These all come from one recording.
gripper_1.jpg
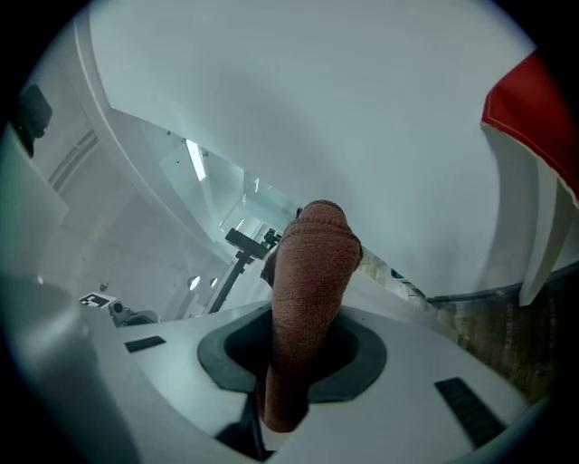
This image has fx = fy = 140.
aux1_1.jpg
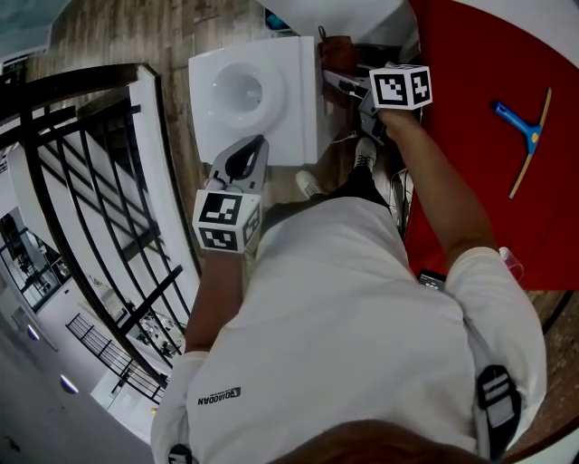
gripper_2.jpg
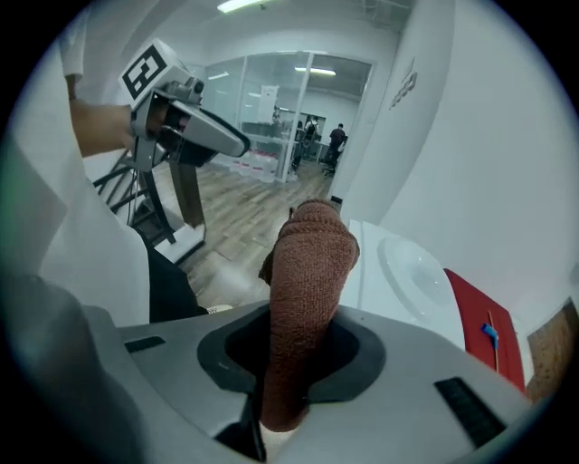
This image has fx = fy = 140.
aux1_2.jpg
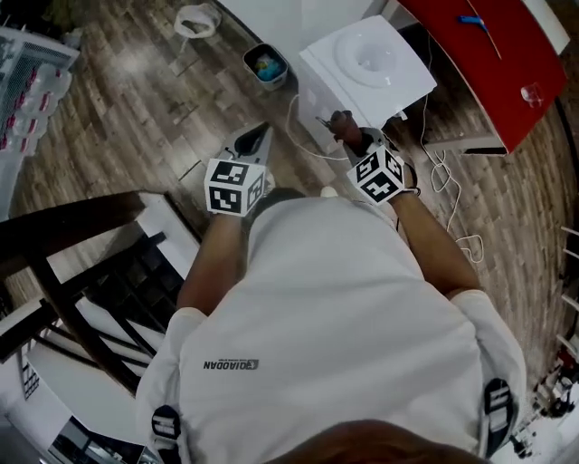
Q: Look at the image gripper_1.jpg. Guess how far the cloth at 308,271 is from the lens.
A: around 73 millimetres
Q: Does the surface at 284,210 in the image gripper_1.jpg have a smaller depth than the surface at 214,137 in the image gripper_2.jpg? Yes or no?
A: no
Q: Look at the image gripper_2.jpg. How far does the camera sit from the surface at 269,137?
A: around 2222 millimetres
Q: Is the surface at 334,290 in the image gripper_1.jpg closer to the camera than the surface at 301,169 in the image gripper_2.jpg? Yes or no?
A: yes
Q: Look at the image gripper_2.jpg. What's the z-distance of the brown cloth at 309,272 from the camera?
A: around 74 millimetres
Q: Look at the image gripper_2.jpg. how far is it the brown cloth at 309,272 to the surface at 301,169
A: around 3922 millimetres
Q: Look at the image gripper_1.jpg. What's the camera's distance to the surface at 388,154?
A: around 163 millimetres
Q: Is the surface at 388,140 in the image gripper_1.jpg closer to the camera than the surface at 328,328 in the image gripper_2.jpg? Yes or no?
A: no
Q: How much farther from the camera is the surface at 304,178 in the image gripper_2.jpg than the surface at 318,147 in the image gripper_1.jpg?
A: 2840 millimetres
